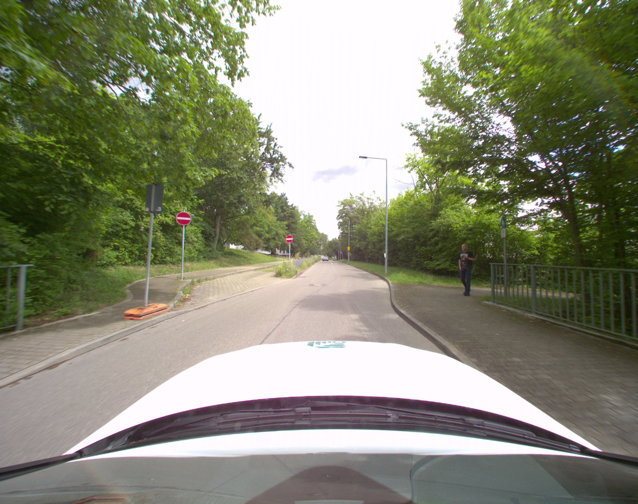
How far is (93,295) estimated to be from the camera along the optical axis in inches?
256

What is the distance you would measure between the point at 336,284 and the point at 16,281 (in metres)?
9.93

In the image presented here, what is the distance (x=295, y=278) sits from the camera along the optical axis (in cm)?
1491

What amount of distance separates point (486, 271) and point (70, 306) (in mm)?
16134

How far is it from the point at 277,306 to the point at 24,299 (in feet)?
16.0

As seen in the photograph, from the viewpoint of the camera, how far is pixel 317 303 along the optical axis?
7416 millimetres

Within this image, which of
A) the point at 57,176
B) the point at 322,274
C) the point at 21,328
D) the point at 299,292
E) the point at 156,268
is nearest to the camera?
the point at 21,328

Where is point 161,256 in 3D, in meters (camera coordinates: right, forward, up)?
(-9.18, 13.56, -0.34)

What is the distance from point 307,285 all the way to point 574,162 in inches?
374

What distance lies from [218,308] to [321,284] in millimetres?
6037

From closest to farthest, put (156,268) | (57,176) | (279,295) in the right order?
(57,176) < (279,295) < (156,268)

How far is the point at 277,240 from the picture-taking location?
54270mm

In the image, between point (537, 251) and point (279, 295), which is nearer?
point (279, 295)

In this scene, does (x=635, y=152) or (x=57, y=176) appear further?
(x=57, y=176)

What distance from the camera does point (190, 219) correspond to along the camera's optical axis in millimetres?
11077

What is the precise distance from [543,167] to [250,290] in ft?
30.8

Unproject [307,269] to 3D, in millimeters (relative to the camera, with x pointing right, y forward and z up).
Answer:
(-1622, 23635, -1825)

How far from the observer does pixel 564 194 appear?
5.28m

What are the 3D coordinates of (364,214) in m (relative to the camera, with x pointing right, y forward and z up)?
(7.61, 44.19, 6.54)

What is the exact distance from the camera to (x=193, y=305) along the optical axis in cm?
685

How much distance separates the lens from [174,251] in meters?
15.1

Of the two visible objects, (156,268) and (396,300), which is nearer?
(396,300)

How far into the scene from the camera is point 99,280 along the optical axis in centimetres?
869
